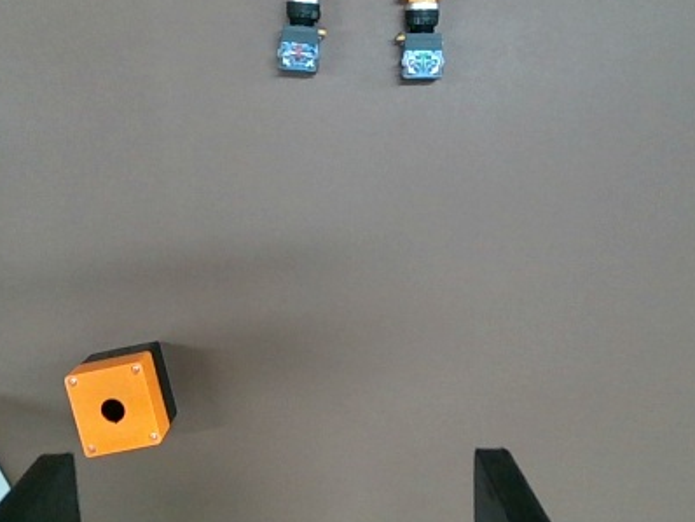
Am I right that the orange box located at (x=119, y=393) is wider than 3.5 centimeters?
yep
